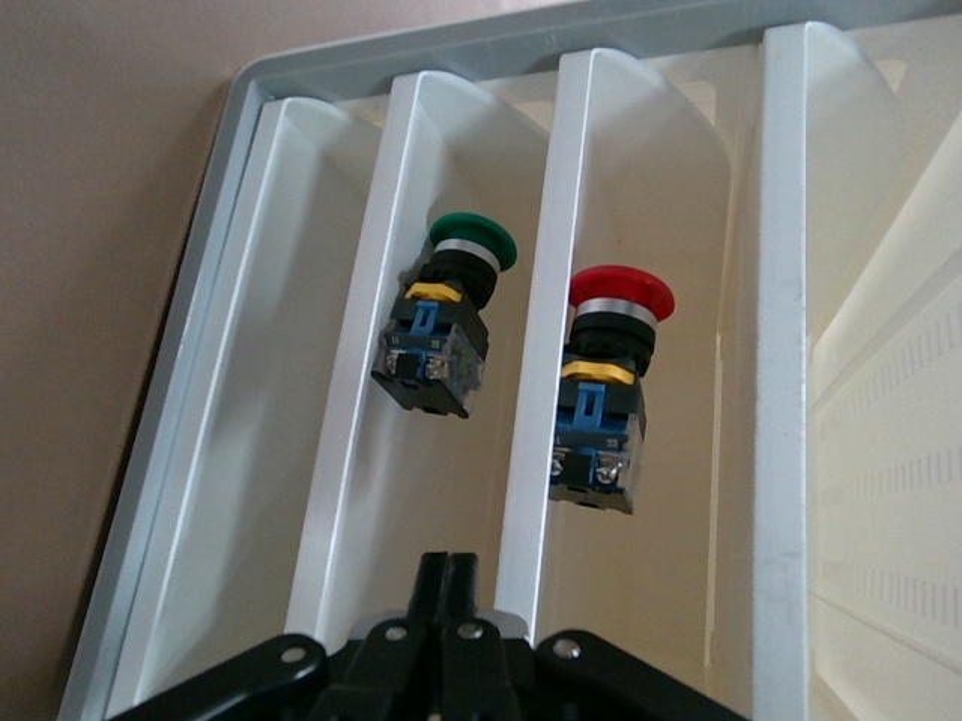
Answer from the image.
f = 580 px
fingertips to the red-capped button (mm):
107
